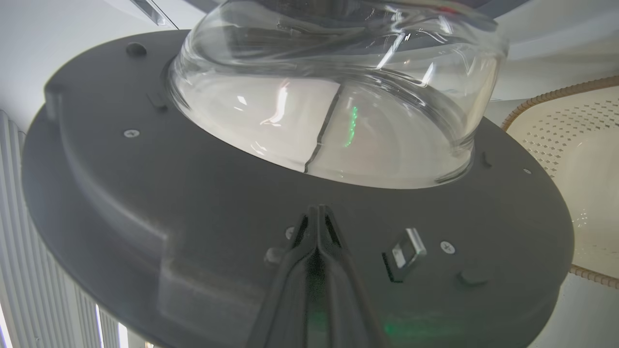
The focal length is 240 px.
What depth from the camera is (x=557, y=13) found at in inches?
9.57

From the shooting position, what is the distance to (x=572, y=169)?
1.282ft

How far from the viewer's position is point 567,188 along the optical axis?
405mm

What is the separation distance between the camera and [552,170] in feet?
1.330

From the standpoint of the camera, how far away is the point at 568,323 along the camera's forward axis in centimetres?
39.0
